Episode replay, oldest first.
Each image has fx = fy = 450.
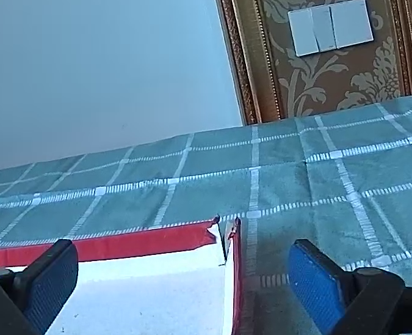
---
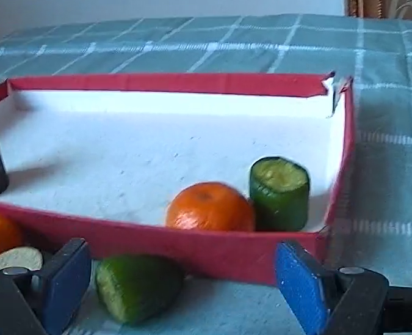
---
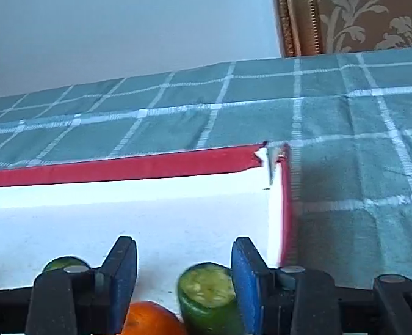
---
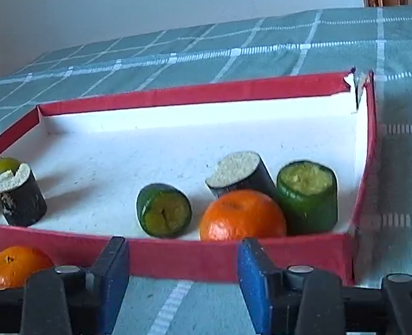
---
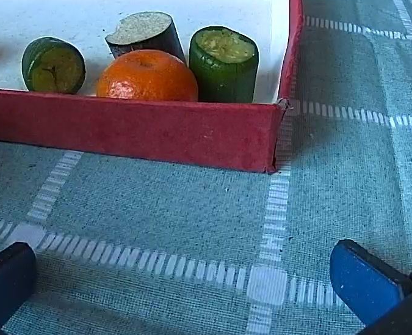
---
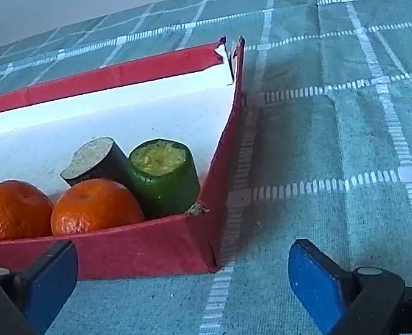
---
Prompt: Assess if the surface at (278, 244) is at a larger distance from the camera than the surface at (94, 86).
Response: No.

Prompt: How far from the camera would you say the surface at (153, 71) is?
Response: 0.343 meters.

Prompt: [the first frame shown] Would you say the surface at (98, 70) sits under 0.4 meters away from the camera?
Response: No.

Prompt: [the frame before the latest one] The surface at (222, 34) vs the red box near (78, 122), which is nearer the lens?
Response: The red box near (78, 122).

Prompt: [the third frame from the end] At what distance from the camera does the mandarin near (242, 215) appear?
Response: 0.221 meters.

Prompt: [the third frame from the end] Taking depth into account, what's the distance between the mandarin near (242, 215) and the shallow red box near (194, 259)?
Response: 0.031 meters.

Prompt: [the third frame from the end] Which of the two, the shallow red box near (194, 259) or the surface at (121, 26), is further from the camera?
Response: The surface at (121, 26).

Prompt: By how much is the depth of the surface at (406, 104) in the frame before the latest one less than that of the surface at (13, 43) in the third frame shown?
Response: 0.634 meters.

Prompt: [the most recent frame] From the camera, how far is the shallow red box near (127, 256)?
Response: 0.190 meters.

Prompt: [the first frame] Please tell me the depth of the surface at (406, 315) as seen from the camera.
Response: 0.085 meters.

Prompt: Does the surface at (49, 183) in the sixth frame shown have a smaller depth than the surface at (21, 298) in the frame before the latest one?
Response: No.

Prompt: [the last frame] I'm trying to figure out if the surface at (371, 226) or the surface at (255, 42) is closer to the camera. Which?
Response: The surface at (371, 226).

